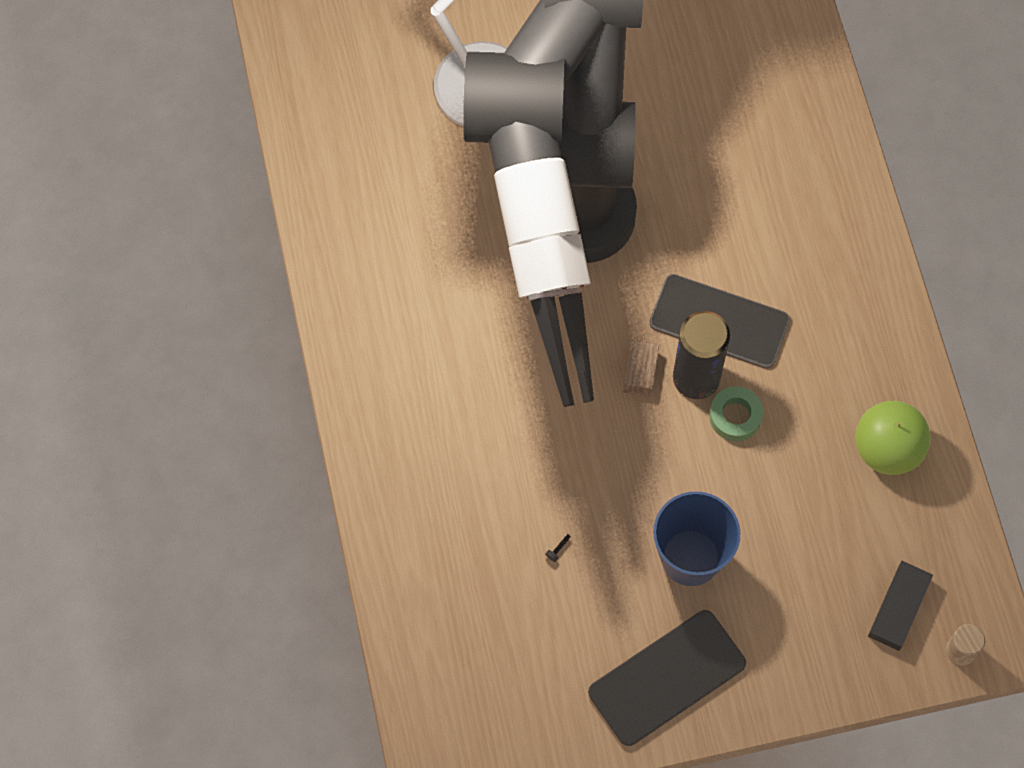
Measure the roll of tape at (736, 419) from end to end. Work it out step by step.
Real size ~ 6.2 cm
Edge pixels: (736, 386), (736, 440)
Size in pixels = 440 - 386 = 54 px
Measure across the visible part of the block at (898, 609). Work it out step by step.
Real size ~ 9.1 cm
Edge pixels: (884, 643), (917, 567)
Size in pixels = sqrt((917 - 884)**2 + (643 - 567)**2) = 83 px
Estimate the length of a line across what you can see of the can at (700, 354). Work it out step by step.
Real size ~ 5.1 cm
Edge pixels: (677, 351), (724, 359)
Size in pixels = sqrt((724 - 677)**2 + (359 - 351)**2) = 48 px
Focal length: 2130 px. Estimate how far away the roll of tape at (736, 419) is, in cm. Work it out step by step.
Distance from the camera = focal length * real size / size in pixels = 2130 * 6.2 / 54 = 244.6 cm
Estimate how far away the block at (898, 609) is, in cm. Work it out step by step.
Distance from the camera = focal length * real size / size in pixels = 2130 * 9.1 / 83 = 233.5 cm
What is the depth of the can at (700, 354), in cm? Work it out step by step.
Distance from the camera = focal length * real size / size in pixels = 2130 * 5.1 / 48 = 226.3 cm
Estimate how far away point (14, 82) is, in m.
3.587
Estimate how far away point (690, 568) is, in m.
2.289
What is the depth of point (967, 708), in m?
3.194
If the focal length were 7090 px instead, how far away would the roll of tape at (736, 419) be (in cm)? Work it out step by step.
Distance from the camera = focal length * real size / size in pixels = 7090 * 6.2 / 54 = 814.0 cm
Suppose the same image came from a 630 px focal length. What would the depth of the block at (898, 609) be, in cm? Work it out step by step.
Distance from the camera = focal length * real size / size in pixels = 630 * 9.1 / 83 = 69.1 cm
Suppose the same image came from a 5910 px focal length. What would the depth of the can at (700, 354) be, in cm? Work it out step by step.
Distance from the camera = focal length * real size / size in pixels = 5910 * 5.1 / 48 = 627.9 cm
